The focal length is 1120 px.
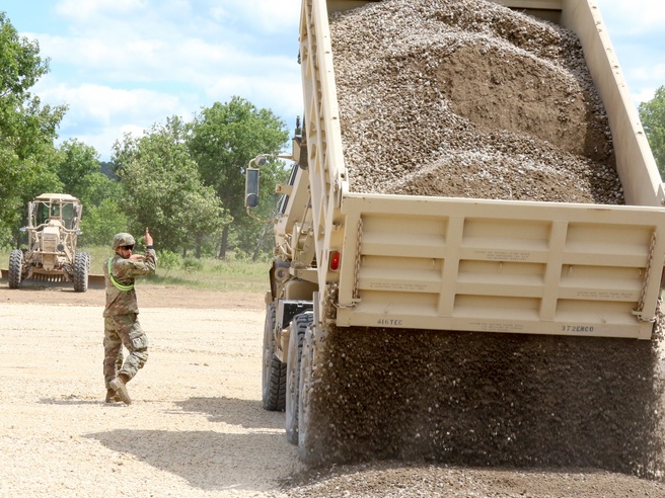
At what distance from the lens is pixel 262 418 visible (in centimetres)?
1033

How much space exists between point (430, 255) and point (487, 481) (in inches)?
54.1

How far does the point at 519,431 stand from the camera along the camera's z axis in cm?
721

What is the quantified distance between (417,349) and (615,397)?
4.29ft

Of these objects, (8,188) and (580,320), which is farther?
(8,188)

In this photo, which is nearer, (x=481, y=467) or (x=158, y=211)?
(x=481, y=467)

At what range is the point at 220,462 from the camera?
8.03 m

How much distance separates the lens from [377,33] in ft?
28.1

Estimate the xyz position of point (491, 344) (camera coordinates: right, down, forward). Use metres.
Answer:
(1.01, 0.61, 7.16)

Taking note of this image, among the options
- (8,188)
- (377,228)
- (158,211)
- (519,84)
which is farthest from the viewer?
(158,211)

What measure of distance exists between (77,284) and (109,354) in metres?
16.6

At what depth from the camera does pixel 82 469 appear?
7.31 meters

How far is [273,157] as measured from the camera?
35.1 ft

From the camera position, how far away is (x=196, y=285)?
107 ft

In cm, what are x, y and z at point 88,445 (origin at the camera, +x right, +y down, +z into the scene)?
(-180, 146, 817)

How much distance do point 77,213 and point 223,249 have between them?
37602 millimetres

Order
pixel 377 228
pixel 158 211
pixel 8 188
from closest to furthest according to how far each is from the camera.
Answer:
1. pixel 377 228
2. pixel 8 188
3. pixel 158 211

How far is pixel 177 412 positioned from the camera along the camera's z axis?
10.3 m

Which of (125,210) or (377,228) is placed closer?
(377,228)

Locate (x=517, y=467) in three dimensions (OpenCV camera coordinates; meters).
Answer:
(1.18, 1.40, 7.19)

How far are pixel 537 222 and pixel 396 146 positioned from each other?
3.99ft

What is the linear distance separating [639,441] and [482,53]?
2975mm

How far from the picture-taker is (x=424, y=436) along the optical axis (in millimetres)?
7177
